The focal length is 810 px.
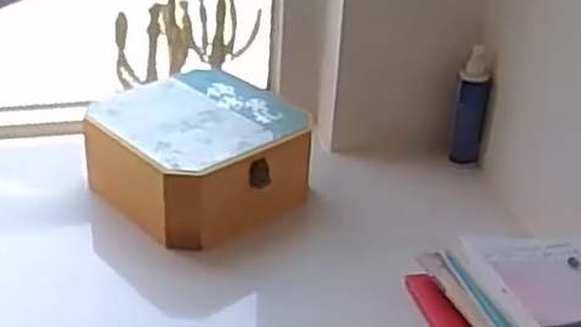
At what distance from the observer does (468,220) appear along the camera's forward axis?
1235 mm

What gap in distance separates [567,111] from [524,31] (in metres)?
0.129

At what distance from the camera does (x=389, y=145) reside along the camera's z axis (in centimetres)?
121.2

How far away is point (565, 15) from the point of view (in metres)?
0.984

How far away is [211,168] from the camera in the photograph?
945 mm

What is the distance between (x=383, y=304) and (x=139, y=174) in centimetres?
51.9

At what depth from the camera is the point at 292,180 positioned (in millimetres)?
1067

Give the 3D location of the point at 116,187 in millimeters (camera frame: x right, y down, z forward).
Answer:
(-222, 31, 1018)

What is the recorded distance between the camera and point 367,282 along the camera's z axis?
52.28 inches

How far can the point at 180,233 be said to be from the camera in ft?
3.166

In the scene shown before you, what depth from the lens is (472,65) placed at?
1.141 metres

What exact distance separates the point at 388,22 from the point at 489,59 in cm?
14.4

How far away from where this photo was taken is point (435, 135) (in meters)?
1.205

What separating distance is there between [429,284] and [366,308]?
43.2 cm

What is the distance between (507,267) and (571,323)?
3.97 inches

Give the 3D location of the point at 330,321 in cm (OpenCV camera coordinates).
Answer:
(6.4, 26.6, 138.3)

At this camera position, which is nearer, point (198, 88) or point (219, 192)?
point (219, 192)

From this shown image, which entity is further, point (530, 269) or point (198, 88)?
point (198, 88)

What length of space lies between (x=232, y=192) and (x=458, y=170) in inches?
15.36

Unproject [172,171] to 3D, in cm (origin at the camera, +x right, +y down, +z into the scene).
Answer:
(-13.8, 1.0, 93.3)
